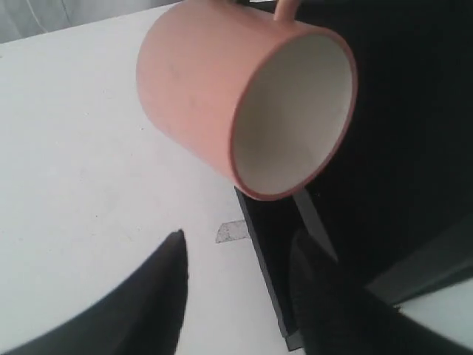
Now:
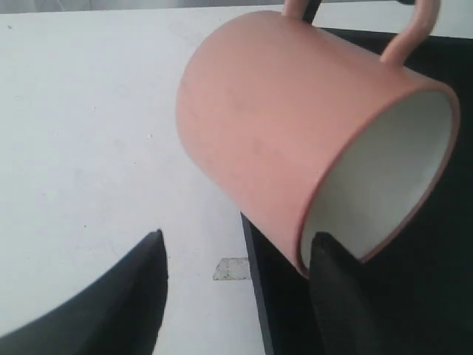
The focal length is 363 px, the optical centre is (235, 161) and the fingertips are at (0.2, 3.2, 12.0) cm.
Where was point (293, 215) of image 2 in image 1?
[224, 144]
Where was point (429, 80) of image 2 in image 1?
[314, 27]
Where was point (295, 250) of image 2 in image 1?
[233, 173]
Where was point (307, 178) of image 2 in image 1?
[226, 115]
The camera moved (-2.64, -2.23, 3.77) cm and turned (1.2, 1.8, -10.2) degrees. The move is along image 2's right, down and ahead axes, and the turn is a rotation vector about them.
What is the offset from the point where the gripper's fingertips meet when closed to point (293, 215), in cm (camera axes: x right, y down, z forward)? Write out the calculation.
Match in image 1: (224, 144)
Lens distortion: small
With the camera's turn undone = (224, 144) rotated by (-1.2, -1.8, 10.2) degrees = (215, 149)
Disparity in x = 215 - 293 = -78 px
Pixels from centre = 215 - 235 = -20 px
Depth = (focal length · move right - pixels from centre · move ahead) / disparity = (363 · (-2.64) - (-20) · 3.77) / (-78) = (-958.32 - (-75.4)) / (-78) = -882.92 / (-78) = 11.3 cm
Right of the camera = (x - centre x) · depth / focal length = (293 - 235) · 11.3 / 363 = 1.8 cm
Down from the camera = (y - centre y) · depth / focal length = (215 - 161) · 11.3 / 363 = 1.7 cm
Offset = (right, down, depth) - fingertips = (1.8, 1.7, 11.3) - (0.2, 3.2, 12.0) = (1.6, -1.5, -0.7) cm
Between the fingers? maybe
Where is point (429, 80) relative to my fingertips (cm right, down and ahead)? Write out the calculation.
Match in image 1: (314, 27)
Lens distortion: small
With the camera's turn undone = (314, 27) rotated by (-1.2, -1.8, 10.2) degrees = (323, 51)
Disparity in x = 323 - 429 = -106 px
Pixels from centre = 323 - 235 = 88 px
Depth = (focal length · move right - pixels from centre · move ahead) / disparity = (363 · (-2.64) - 88 · 3.77) / (-106) = (-958.32 - 331.76) / (-106) = -1290.08 / (-106) = 12.2 cm
Right of the camera = (x - centre x) · depth / focal length = (429 - 235) · 12.2 / 363 = 6.5 cm
Down from the camera = (y - centre y) · depth / focal length = (80 - 161) · 12.2 / 363 = -2.7 cm
Offset = (right, down, depth) - fingertips = (6.5, -2.7, 12.2) - (0.2, 3.2, 12.0) = (6.3, -5.9, 0.2) cm
Between the fingers? no
